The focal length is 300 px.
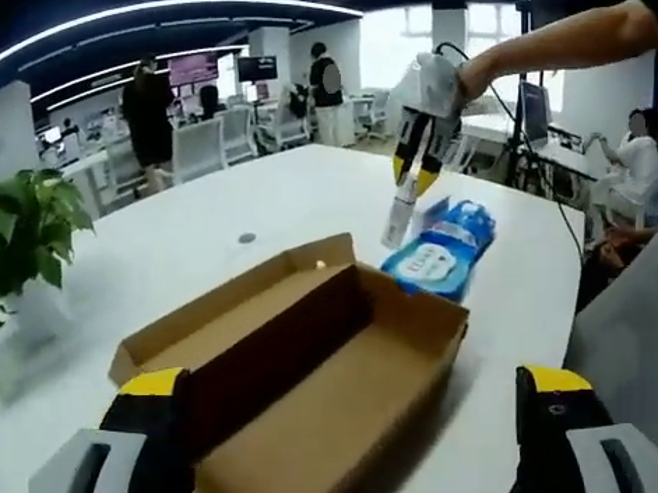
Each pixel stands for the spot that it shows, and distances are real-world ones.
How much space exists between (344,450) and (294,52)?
7.779m

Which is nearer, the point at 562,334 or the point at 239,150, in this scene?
the point at 562,334

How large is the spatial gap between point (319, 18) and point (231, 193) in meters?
6.535

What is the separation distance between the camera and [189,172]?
1991mm

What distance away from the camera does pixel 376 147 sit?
14.207ft

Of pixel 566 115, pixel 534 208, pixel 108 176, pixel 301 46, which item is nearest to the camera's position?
pixel 534 208

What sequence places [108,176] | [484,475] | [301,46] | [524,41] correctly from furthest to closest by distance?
[301,46], [108,176], [524,41], [484,475]

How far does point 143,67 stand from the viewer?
1.855 meters

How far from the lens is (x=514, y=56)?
26.0 cm

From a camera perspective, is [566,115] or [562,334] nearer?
[562,334]

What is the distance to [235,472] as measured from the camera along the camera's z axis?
21.3 centimetres

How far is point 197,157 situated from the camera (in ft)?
6.543

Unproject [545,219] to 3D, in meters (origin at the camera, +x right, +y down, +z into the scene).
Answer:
(0.544, -0.066, 0.598)

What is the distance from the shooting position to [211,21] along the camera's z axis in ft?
13.718

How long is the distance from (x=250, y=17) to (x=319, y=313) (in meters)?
6.456

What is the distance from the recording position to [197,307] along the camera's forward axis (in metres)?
0.376

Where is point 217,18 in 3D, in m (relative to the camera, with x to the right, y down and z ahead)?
(-2.274, -4.310, 4.115)

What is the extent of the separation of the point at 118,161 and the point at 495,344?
3.215 meters

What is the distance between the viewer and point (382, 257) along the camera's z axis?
0.518 meters

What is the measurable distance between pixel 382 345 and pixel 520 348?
0.187 m

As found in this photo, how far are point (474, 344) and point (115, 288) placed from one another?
63.5 centimetres

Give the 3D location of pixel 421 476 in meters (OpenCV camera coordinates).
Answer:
(0.079, 0.216, 0.203)

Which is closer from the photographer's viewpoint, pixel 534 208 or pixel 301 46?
pixel 534 208
